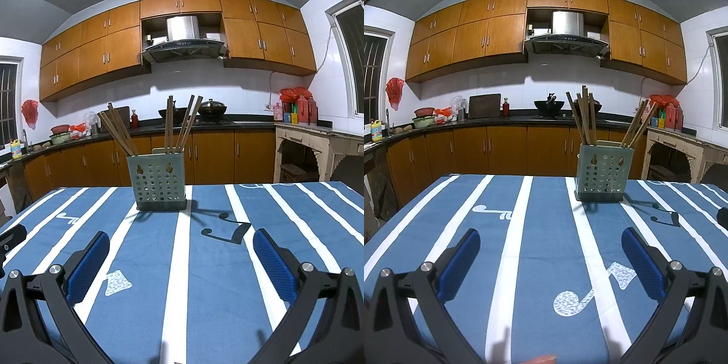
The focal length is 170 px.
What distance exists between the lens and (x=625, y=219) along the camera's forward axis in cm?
34.6

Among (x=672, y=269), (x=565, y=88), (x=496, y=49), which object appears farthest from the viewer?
(x=565, y=88)

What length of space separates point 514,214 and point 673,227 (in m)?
0.36

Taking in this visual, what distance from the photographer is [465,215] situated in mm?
344

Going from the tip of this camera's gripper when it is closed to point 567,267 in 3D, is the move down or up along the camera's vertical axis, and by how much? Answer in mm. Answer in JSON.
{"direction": "down", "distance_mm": 92}

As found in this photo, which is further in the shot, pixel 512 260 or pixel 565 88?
pixel 565 88

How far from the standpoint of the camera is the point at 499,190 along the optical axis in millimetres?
467

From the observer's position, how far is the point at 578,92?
1.83 m

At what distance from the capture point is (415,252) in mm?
221

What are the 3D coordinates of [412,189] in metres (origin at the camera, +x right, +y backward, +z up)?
(-1.344, -1.350, -0.067)

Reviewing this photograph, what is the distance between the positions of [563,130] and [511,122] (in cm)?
47.8

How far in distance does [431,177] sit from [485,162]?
0.75 metres

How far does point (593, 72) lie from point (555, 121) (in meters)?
0.99

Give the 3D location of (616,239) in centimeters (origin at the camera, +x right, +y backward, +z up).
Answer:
(13.0, -28.6, -10.8)

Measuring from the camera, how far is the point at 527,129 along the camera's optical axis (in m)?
1.48

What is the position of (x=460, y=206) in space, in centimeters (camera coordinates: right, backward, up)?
(-20.5, -37.6, -5.9)

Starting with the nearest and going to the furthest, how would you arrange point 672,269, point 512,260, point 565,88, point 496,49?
point 672,269 → point 512,260 → point 496,49 → point 565,88

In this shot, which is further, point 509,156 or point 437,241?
point 509,156

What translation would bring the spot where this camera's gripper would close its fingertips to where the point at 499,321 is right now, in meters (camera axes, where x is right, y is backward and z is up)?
(-0.061, -0.017, -0.128)

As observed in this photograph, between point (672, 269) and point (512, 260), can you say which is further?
point (512, 260)

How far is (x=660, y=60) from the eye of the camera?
1.28 meters

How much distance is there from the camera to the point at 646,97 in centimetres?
180.1

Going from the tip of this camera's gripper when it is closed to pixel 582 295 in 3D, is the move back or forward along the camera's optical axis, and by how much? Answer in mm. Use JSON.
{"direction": "forward", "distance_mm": 56}

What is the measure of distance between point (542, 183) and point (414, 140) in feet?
5.22

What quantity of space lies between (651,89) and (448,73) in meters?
2.75

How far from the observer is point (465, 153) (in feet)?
5.13

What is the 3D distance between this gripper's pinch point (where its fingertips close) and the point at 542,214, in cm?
24.0
